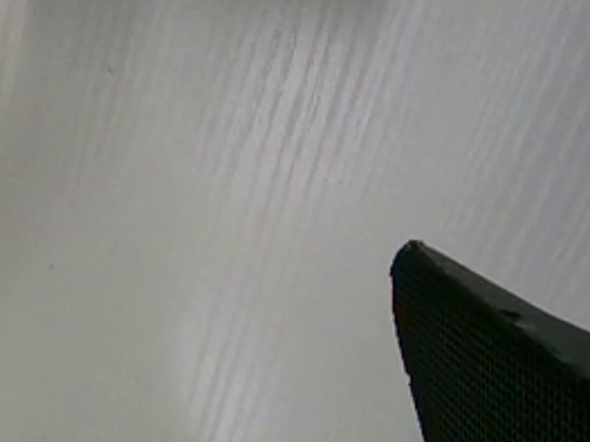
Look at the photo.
Q1. Who's closer to the camera, the spot at pixel 301,142 or the spot at pixel 535,335?
A1. The spot at pixel 535,335

Q2. Depth of the spot at pixel 402,337 from the viewer (centimeters)?
A2. 15.0 centimeters

Q3. the depth at the spot at pixel 573,398 (centimeters)?
A3. 9.5 centimeters

Q4. Is the spot at pixel 490,247 nearer to the point the photo was taken from than the spot at pixel 288,61?
A4. No

Q5. How far off is the spot at pixel 151,223 from whoever took this picture (centimeters)?
A5. 22.8 centimeters

